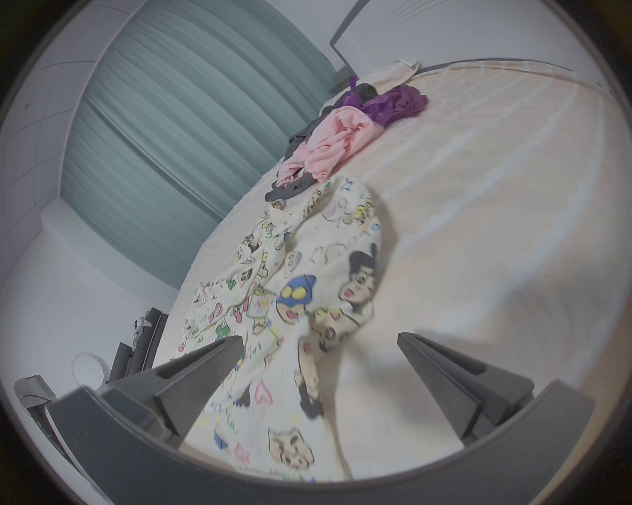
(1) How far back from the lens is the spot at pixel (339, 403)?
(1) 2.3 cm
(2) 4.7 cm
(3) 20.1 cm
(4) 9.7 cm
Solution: (4) 9.7 cm
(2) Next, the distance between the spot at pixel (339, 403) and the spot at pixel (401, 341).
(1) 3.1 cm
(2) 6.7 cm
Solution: (2) 6.7 cm
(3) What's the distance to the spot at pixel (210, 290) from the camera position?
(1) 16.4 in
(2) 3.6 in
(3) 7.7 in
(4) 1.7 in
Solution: (1) 16.4 in
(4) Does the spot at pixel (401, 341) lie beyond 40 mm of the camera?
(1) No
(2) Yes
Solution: (2) Yes
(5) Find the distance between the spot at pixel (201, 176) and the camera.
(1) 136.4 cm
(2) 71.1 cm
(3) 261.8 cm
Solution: (1) 136.4 cm
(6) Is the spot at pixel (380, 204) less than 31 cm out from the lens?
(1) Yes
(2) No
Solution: (1) Yes
